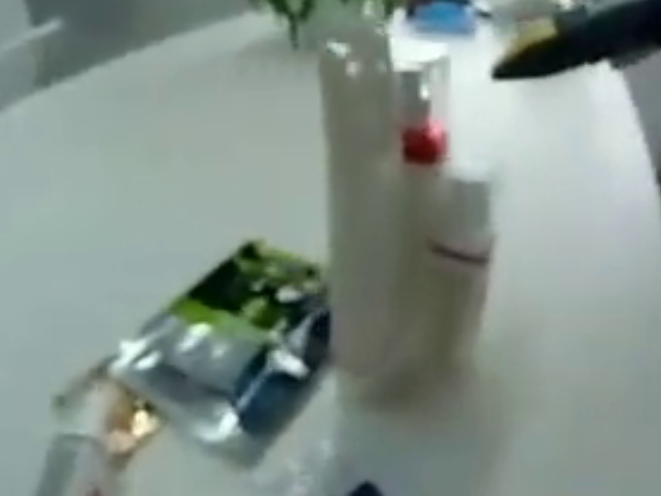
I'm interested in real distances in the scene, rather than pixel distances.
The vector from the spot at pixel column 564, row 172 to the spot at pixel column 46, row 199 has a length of 56.1 cm.
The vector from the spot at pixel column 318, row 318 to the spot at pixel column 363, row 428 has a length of 8.6 cm.
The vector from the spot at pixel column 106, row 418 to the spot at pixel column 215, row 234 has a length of 20.4 cm.
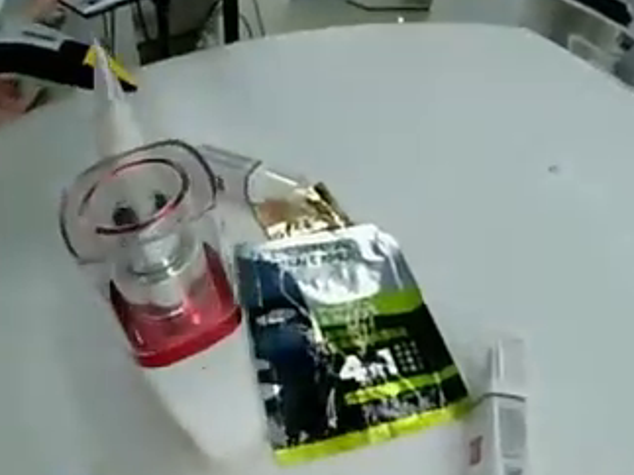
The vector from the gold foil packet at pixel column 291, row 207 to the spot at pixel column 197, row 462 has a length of 20.3 cm.
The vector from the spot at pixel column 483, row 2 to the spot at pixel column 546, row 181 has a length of 241.4 cm.
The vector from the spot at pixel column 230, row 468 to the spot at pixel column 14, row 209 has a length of 34.5 cm.
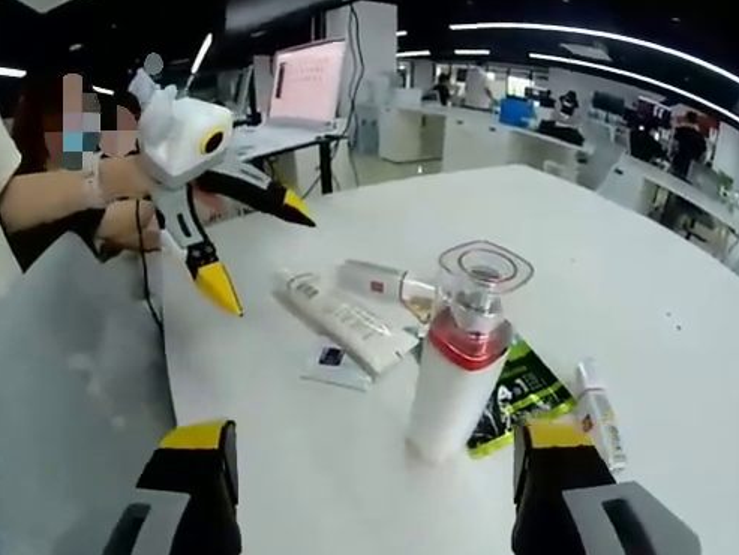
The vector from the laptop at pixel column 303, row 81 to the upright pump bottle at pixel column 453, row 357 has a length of 82.1 cm.
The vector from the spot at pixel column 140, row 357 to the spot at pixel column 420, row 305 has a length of 33.0 cm.
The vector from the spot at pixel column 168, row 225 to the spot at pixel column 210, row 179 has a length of 6.6 cm.
